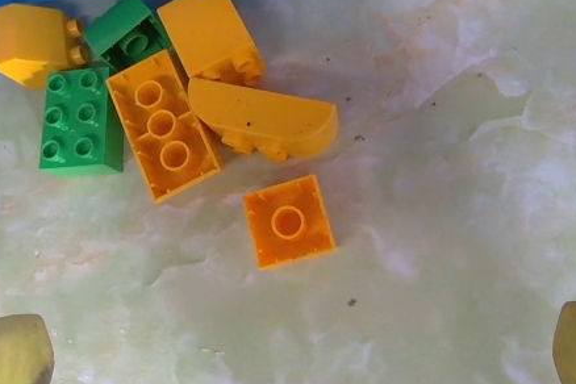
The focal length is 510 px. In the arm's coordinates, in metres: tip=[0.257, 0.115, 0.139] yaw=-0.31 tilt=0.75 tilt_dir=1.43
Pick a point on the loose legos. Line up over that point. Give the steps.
Loose legos: pixel (165, 126)
Going straight down, the gripper lands at: (349, 311)
Gap right in the picture ≈ -0.077 m
Gap up in the picture ≈ 0.080 m
Picture right, in the arm's axes = (cos(yaw), sin(yaw)) = (cos(-0.31), sin(-0.31)) = (0.952, -0.305)
Picture up, in the arm's axes = (-sin(yaw), cos(yaw)) = (0.305, 0.952)
Move = gap right · picture right + gap up · picture up = -0.077 · (0.952, -0.305) + 0.080 · (0.305, 0.952) = (-0.049, 0.100) m
Goal = tip + move = (0.257, 0.115) + (-0.049, 0.100) = (0.208, 0.215) m
Length of the move = √((-0.049)² + 0.100²) = 0.111 m
Lined up to begin with (within 0.02 m)? 0.111 ≥ 0.02, so no
